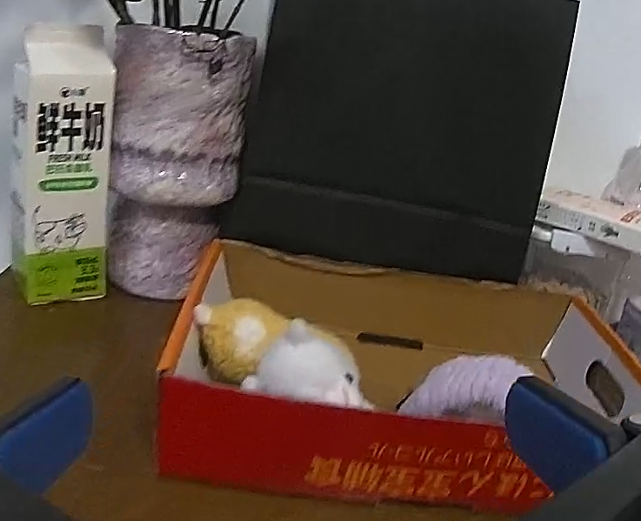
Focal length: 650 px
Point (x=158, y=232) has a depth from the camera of 56 cm.
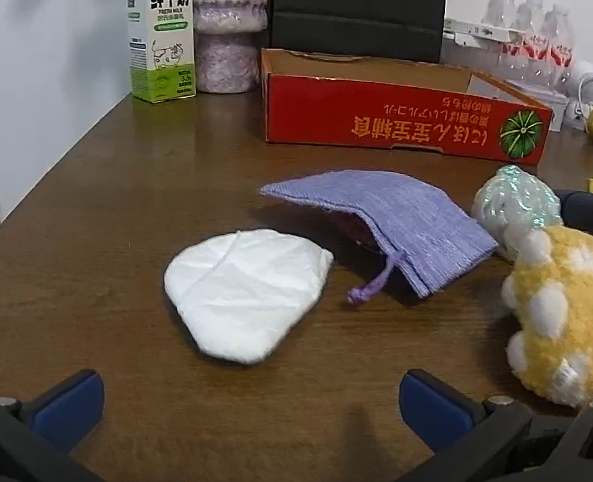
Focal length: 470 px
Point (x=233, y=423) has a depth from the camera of 18 cm.
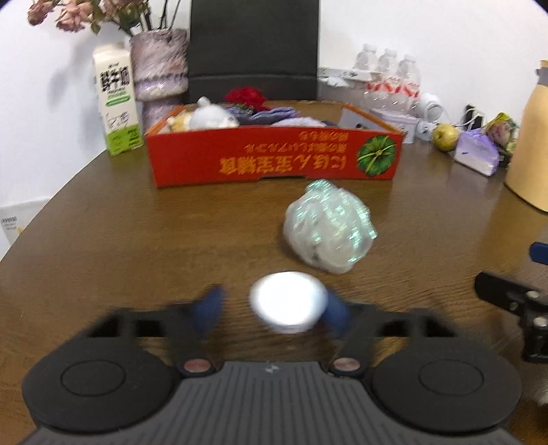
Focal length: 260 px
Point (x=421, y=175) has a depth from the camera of 36 cm.
